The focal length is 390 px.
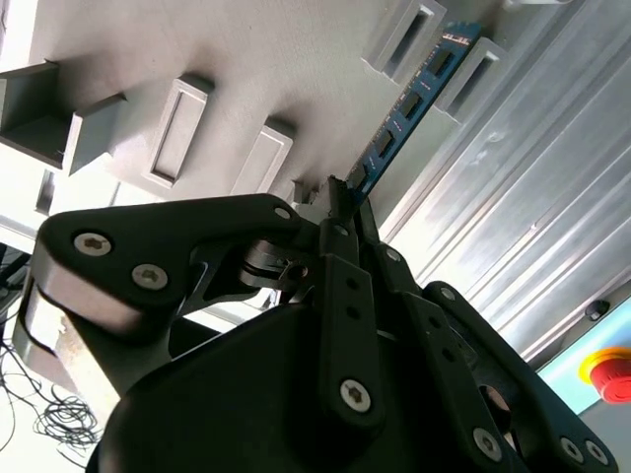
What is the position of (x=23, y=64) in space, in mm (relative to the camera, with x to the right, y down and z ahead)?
(-150, -87, 199)

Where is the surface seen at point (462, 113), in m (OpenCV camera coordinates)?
(0.070, -0.056, 0.182)

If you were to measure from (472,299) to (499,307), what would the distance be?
2.2 cm

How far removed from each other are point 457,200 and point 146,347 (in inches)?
8.14

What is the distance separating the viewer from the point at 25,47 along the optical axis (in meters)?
0.20

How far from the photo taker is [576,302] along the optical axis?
27.6cm

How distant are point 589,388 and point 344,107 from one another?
0.26 meters

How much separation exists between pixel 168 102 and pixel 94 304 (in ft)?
0.48

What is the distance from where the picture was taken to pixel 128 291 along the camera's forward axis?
7.0 cm

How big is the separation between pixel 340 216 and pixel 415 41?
9.1 centimetres

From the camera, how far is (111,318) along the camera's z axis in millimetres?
71

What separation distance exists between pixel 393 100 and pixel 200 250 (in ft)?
0.49

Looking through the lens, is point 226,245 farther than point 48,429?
No

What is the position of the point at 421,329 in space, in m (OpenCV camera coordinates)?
(0.025, 0.022, 0.090)

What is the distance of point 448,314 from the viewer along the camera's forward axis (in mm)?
115

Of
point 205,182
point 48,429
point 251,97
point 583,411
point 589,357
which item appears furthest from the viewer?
point 48,429

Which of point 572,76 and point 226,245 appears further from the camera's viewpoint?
point 572,76

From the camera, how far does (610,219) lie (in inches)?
9.61

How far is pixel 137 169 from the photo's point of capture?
223mm

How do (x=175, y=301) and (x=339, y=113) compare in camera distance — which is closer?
(x=175, y=301)

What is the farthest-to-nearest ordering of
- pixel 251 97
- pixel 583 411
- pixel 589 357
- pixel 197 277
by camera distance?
pixel 583 411, pixel 589 357, pixel 251 97, pixel 197 277

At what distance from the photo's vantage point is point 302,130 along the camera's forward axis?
0.21 metres

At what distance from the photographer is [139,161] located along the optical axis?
0.22 m
